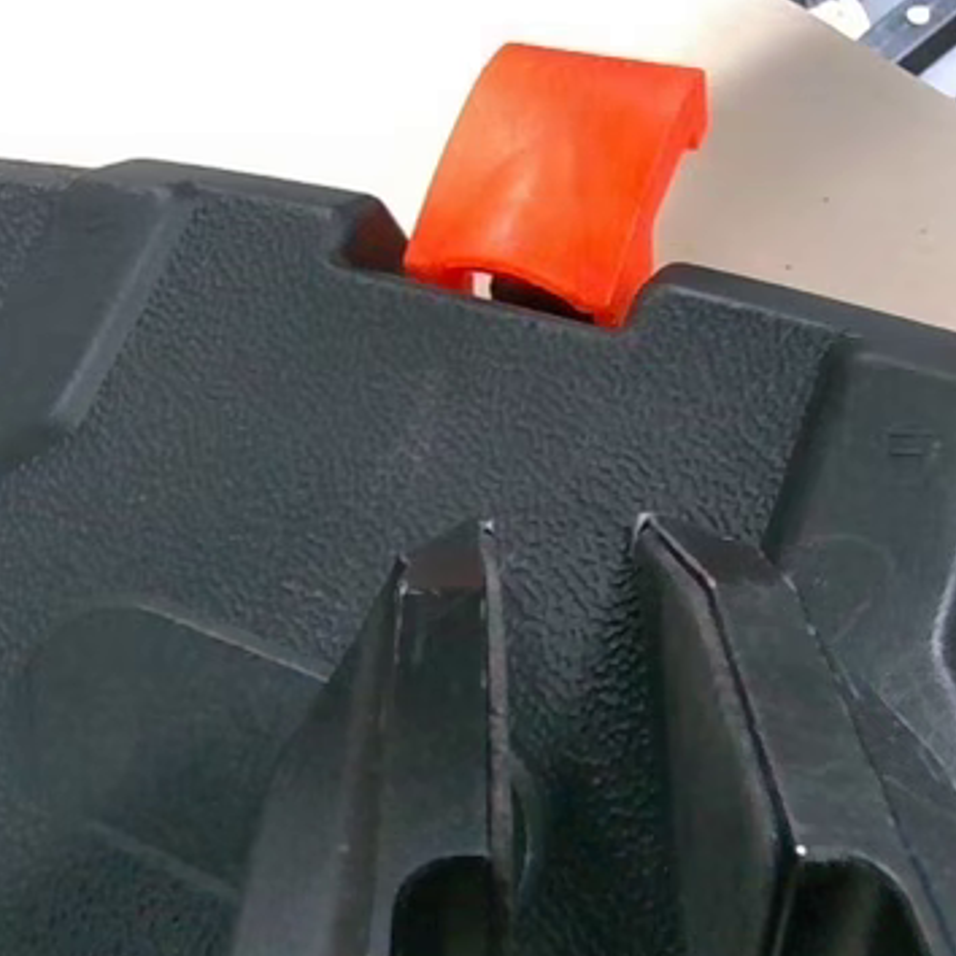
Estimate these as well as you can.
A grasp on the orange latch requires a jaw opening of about 28 mm.
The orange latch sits 132 mm from the camera.
